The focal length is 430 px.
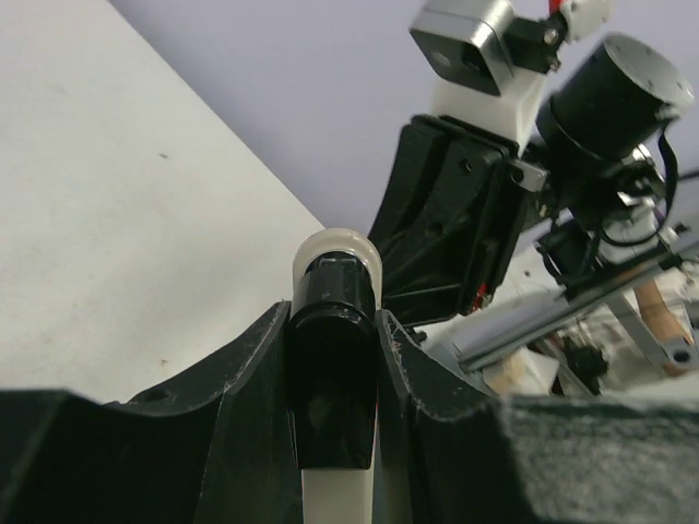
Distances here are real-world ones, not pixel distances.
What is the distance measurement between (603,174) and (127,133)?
1.901 feet

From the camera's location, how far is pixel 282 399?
0.07 meters

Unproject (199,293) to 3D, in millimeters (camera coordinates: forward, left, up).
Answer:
(525, 181, -32)

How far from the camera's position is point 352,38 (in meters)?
0.67

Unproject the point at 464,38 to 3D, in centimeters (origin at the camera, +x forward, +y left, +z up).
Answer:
(17.3, -4.8, 9.3)

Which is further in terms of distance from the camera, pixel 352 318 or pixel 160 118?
pixel 160 118

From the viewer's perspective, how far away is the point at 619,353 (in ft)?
4.31

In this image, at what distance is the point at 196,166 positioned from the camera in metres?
0.65

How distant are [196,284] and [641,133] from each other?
466 millimetres

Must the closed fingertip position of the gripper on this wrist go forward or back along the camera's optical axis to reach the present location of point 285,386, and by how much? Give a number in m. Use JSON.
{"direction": "back", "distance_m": 0.070}

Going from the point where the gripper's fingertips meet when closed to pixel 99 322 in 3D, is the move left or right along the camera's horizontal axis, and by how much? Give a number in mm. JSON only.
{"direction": "left", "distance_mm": 240}

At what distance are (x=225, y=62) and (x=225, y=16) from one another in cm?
7.1

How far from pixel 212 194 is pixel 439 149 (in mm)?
492

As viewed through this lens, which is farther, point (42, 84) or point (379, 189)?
point (379, 189)

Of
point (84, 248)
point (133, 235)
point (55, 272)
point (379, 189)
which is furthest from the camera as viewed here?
point (379, 189)

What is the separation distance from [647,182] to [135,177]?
1.805ft

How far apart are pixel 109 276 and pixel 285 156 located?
1.411ft

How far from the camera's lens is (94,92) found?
23.14 inches

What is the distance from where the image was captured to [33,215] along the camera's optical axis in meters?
0.43

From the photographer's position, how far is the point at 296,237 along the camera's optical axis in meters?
0.72

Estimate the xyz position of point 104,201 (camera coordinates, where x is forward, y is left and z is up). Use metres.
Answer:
(0.502, 0.287, 0.077)

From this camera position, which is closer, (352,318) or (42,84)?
(352,318)

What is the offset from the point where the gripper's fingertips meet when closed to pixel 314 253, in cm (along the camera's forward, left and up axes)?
(0.3, 0.7, 2.2)

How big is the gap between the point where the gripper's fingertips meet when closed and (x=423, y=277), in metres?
0.10

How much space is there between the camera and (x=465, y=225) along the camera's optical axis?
217mm

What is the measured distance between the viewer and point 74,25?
0.63 meters

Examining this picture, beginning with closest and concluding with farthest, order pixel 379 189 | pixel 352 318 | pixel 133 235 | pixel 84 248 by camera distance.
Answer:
pixel 352 318 → pixel 84 248 → pixel 133 235 → pixel 379 189
